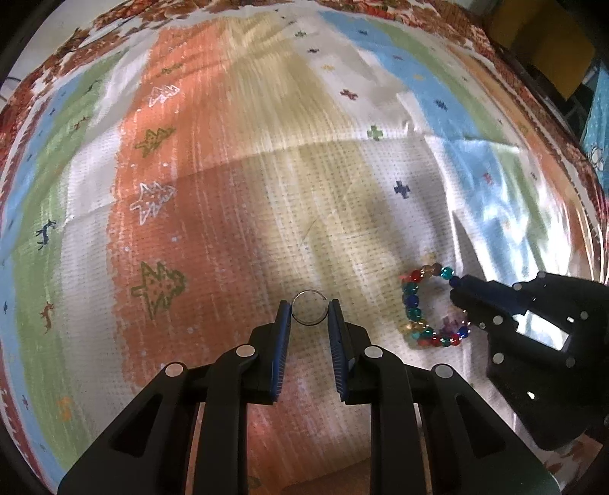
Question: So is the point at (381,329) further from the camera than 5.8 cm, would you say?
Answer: yes

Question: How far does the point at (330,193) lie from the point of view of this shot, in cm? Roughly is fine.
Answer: 16 cm

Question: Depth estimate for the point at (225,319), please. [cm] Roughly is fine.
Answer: 13 cm

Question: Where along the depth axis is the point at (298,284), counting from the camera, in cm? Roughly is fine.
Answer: 14 cm

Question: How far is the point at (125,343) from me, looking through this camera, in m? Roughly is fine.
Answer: 0.11 m

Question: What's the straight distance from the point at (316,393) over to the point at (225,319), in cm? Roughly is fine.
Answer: 7 cm

